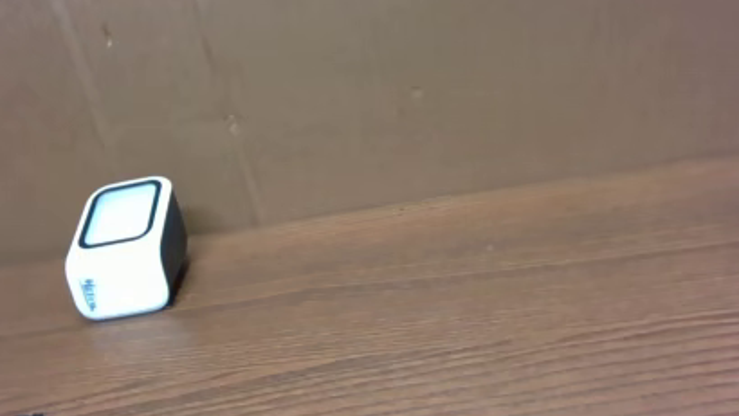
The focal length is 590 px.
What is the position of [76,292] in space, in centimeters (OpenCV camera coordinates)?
(-26.5, 7.6, 50.7)

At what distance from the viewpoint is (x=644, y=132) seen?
602mm

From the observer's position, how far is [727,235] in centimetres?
47.4

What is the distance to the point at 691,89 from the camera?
0.583 metres

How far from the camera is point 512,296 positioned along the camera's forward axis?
17.60 inches

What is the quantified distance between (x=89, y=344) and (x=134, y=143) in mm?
239

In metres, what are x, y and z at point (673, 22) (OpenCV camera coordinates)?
(0.277, -0.169, 0.560)

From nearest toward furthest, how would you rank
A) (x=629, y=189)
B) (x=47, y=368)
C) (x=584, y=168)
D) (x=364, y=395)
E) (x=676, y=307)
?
1. (x=364, y=395)
2. (x=676, y=307)
3. (x=47, y=368)
4. (x=629, y=189)
5. (x=584, y=168)

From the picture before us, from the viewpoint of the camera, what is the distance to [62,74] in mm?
600

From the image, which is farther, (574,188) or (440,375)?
(574,188)

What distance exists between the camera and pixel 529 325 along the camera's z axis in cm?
41.2

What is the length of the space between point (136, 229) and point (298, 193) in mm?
187

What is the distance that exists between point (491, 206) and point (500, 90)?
0.114 meters

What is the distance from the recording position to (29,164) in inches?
25.41

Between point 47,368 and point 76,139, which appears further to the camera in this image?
point 76,139

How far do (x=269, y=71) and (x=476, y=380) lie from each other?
0.372 m

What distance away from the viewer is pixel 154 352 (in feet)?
1.498

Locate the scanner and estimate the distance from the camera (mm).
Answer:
(127, 251), 501 mm
